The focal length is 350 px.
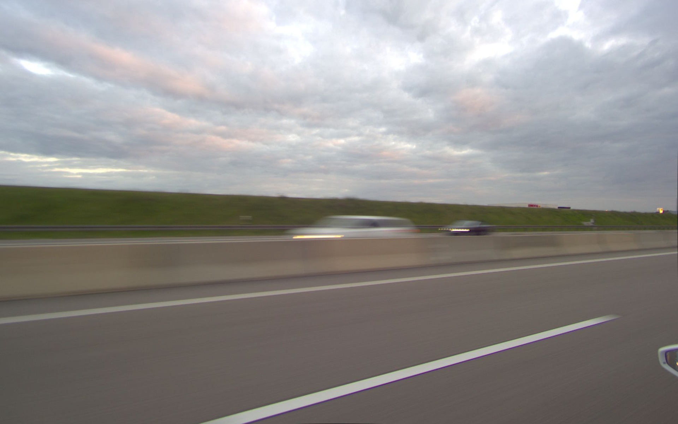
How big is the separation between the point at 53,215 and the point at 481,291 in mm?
27647

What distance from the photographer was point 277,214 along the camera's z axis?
105ft

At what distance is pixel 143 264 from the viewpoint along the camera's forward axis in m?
6.56

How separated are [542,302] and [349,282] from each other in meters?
3.65

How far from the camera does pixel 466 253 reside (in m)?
11.0

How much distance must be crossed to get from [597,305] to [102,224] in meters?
27.7

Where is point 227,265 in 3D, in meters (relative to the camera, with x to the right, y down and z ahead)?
(-2.39, 1.02, 7.30)

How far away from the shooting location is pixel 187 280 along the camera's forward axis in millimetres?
6758

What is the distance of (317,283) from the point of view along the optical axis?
740cm

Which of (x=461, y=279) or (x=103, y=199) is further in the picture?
(x=103, y=199)

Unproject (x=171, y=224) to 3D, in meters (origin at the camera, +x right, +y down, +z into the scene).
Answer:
(-12.87, 0.72, 26.23)

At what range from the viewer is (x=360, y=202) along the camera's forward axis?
1519 inches

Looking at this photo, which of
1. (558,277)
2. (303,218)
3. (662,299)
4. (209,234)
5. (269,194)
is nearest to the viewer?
(662,299)

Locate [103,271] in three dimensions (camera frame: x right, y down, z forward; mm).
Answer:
(-4260, 979, 6231)

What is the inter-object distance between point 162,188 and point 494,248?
28138 mm

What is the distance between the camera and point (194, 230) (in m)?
26.4

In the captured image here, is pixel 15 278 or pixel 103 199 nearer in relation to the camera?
pixel 15 278

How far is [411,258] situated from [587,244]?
991 centimetres

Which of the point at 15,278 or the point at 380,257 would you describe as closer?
the point at 15,278

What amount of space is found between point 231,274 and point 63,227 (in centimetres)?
1883

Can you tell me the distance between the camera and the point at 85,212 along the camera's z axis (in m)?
24.6

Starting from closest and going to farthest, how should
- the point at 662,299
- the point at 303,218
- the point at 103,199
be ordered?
the point at 662,299, the point at 103,199, the point at 303,218

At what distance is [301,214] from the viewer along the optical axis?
33294 mm
